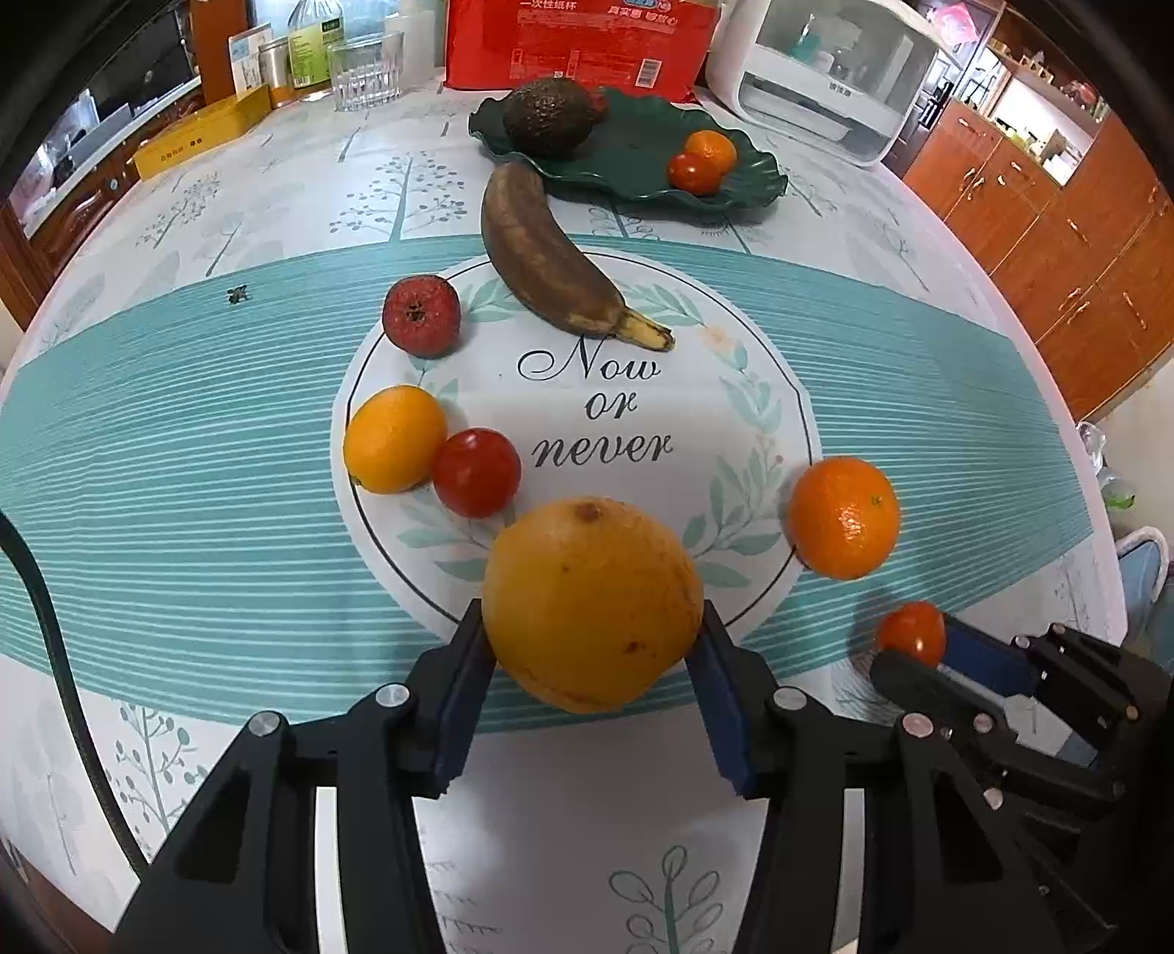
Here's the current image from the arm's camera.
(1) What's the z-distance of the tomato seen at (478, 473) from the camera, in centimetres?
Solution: around 13.1 cm
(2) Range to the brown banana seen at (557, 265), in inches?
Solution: around 6.4 in
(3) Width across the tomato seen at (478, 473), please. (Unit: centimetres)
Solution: around 2.7 cm
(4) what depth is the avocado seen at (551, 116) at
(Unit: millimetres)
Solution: around 207 mm
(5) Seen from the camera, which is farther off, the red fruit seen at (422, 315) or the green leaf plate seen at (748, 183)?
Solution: the green leaf plate
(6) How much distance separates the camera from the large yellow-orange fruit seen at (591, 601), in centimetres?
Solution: around 8.9 cm
